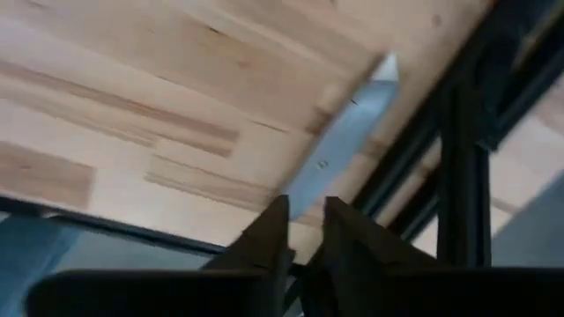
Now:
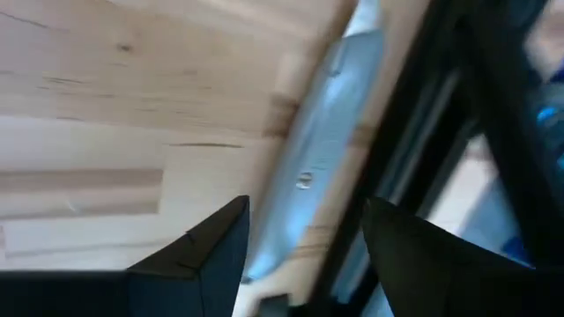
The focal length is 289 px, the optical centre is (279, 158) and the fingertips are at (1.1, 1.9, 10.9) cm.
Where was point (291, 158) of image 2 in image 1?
[317, 148]
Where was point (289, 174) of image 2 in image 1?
[312, 158]
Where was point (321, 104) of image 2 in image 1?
[342, 119]
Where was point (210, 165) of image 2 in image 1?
[267, 138]
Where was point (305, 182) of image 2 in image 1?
[321, 166]
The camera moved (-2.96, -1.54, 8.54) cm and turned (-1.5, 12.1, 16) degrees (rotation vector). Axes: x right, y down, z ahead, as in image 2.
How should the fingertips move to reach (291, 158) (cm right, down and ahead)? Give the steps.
Match in image 1: (317, 148)
Lens distortion: small
Without the rotation = (317, 148) rotated by (1.5, -12.1, -16) degrees = (251, 139)
Parallax in x = 251 - 291 = -40 px
Pixels from centre = 251 - 279 = -28 px
Depth = (focal length * move right - pixels from centre * move ahead) / parallax = (289 * (-2.96) - (-28) * 8.54) / (-40) = (-855.44 - (-239.12)) / (-40) = -616.32 / (-40) = 15.4 cm
Right of the camera = (x - centre x) * depth / focal length = (291 - 279) * 15.4 / 289 = 0.6 cm
Down from the camera = (y - centre y) * depth / focal length = (158 - 158) * 15.4 / 289 = 0.0 cm
Offset = (right, down, depth) - fingertips = (0.6, 0.0, 15.4) - (1.1, 1.9, 10.9) = (-0.5, -1.9, 4.5) cm
Between the fingers? no
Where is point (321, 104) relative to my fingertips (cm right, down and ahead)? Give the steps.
Match in image 1: (342, 119)
Lens distortion: small
Without the rotation = (342, 119) rotated by (1.5, -12.1, -16) degrees = (267, 105)
Parallax in x = 267 - 321 = -54 px
Pixels from centre = 267 - 279 = -12 px
Depth = (focal length * move right - pixels from centre * move ahead) / parallax = (289 * (-2.96) - (-12) * 8.54) / (-54) = (-855.44 - (-102.48)) / (-54) = -752.96 / (-54) = 13.9 cm
Right of the camera = (x - centre x) * depth / focal length = (321 - 279) * 13.9 / 289 = 2.0 cm
Down from the camera = (y - centre y) * depth / focal length = (104 - 158) * 13.9 / 289 = -2.6 cm
Offset = (right, down, depth) - fingertips = (2.0, -2.6, 13.9) - (1.1, 1.9, 10.9) = (0.9, -4.5, 3.0) cm
Between the fingers? no
